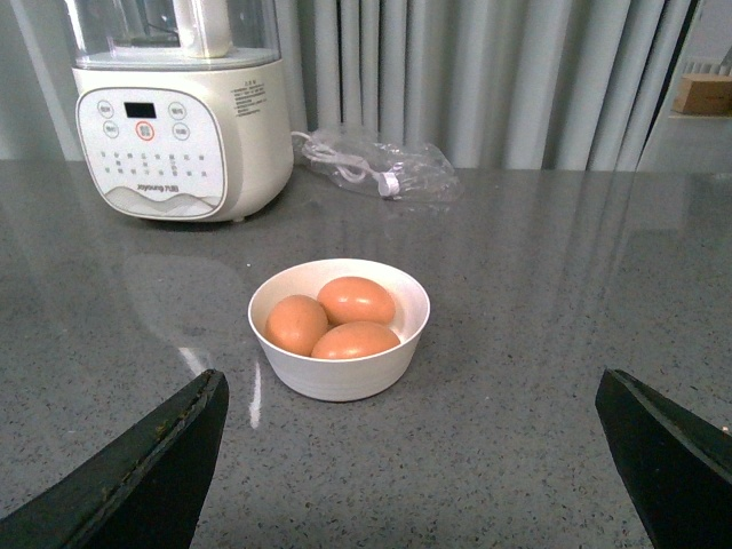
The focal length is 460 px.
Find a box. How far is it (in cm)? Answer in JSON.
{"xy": [705, 94], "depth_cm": 68.1}
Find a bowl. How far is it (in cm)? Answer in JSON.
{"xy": [316, 378], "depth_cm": 26.7}
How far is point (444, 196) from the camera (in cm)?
60.1
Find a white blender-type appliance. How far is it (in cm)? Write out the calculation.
Location: (184, 122)
Edges: (77, 116), (284, 97)
Size in the image = sqrt((284 - 77)^2 + (116 - 97)^2) = 208 px
Actual size ≈ 21.3 cm
Distance from the camera = focal length * actual size / size in the image = 460 * 21.3 / 208 = 47.1 cm
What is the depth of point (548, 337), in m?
0.348
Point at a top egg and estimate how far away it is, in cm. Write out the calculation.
Location: (349, 297)
Edges: (317, 300), (392, 300)
Size in the image = 392 - 317 = 75 px
Actual size ≈ 5.4 cm
Distance from the camera = focal length * actual size / size in the image = 460 * 5.4 / 75 = 33.1 cm
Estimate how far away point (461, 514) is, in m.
0.224
